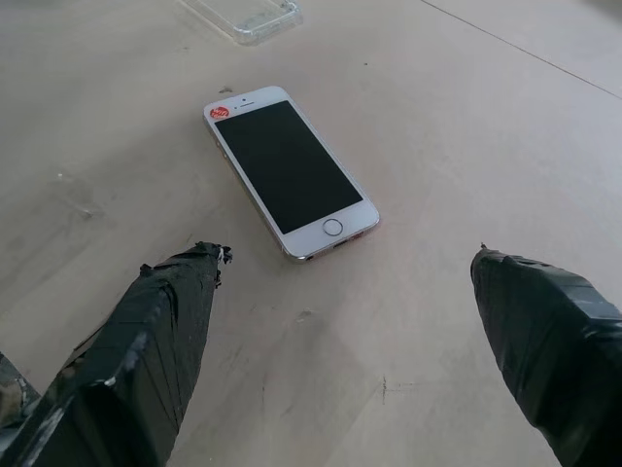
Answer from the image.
From the lens, the surface at 340,218 is about 20 centimetres away.
In this photo, of the surface at 254,421 and the surface at 166,433, the one closer to the camera is the surface at 166,433.
Measured from the camera, the surface at 190,303 is 8 centimetres away.
The estimated depth of the surface at 380,246 from the camera is 19 centimetres.
The distance from the camera to the surface at 155,452 is 6 centimetres.
The distance between the lens and the surface at 163,268 is 8 centimetres.
